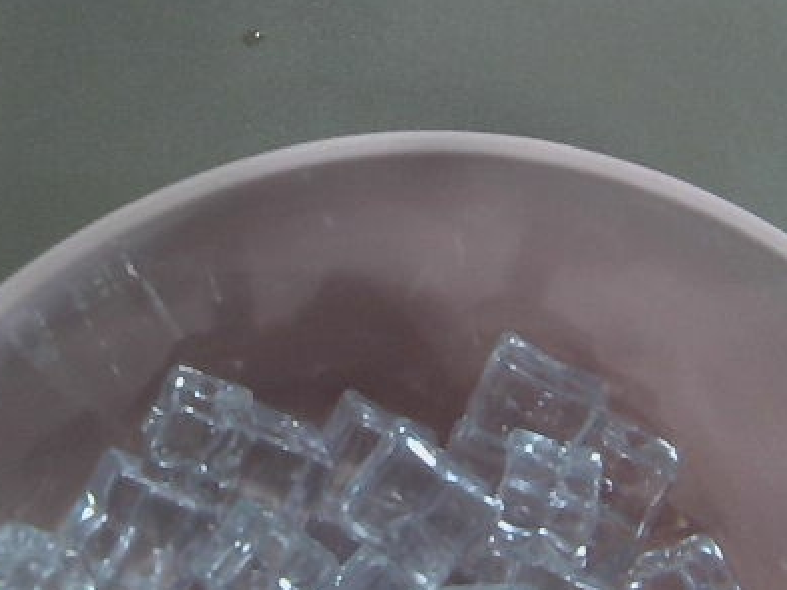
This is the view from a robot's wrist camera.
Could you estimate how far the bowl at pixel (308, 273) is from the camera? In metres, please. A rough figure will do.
0.18 m
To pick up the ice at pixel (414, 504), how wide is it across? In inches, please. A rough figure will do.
1 in
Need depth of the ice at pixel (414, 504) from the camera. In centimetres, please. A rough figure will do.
19 cm
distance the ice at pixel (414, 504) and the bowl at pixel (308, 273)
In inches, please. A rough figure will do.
2 in
